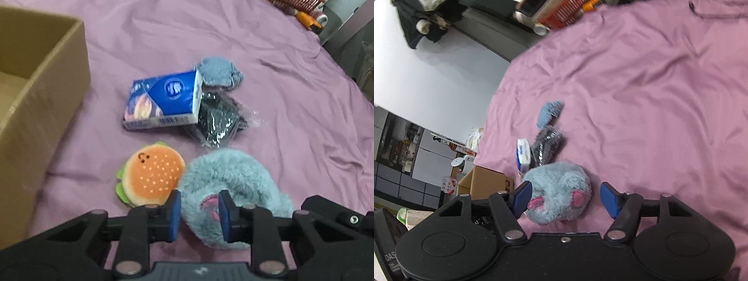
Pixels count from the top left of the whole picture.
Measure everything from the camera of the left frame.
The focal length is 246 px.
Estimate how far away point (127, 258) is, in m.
0.06
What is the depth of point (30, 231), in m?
0.16
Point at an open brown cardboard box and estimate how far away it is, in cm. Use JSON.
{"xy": [22, 102], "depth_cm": 11.9}
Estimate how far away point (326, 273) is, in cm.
5.2
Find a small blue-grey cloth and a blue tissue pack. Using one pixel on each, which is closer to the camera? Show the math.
Small blue-grey cloth: pixel (218, 72), depth ≈ 29.0 cm
Blue tissue pack: pixel (166, 104), depth ≈ 21.5 cm
Depths: 21.5 < 29.0
Closer: blue tissue pack
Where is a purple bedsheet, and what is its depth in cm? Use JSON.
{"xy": [171, 16], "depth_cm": 34.6}
